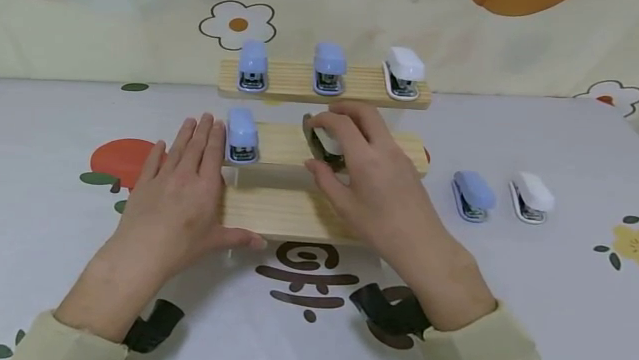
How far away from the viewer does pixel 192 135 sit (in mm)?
449

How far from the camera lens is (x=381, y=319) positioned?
0.422 metres

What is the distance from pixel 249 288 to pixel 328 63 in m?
0.243

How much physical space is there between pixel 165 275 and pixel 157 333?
0.211 ft

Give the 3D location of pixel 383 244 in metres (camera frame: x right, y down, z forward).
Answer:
(0.044, 0.050, 0.375)

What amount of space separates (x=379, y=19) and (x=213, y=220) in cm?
33.5

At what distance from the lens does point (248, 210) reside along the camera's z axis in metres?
0.474

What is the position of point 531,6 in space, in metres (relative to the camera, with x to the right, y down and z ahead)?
(0.242, -0.224, 0.591)

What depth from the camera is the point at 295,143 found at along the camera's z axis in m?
0.473

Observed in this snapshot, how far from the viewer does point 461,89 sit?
69.9 cm

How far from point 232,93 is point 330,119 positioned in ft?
0.333

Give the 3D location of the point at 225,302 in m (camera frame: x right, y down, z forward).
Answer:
(-0.087, 0.124, 0.464)

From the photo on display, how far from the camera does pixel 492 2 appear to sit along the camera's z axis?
0.582 meters

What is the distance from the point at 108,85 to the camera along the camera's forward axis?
621mm

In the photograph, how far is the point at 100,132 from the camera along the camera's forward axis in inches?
22.44

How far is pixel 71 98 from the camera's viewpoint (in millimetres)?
596

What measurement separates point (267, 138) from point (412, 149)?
13.4 centimetres
